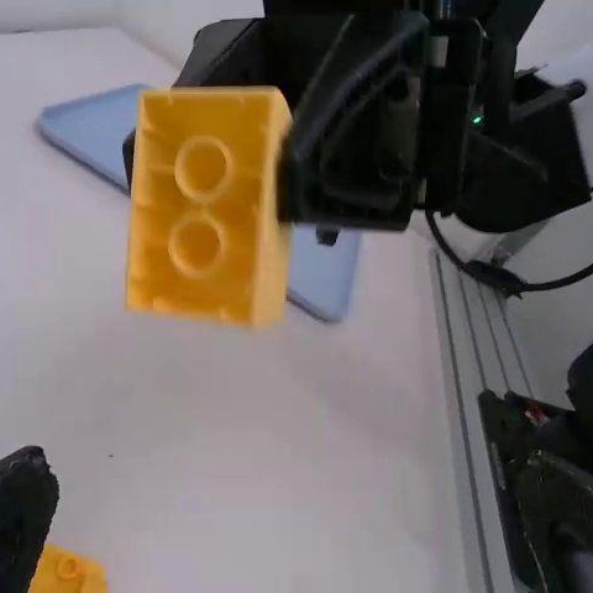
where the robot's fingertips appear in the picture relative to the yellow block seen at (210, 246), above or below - below
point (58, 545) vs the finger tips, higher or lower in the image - lower
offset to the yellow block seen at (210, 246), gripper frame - left by 15 millimetres, then up by 38 millimetres, then forward by 26 millimetres
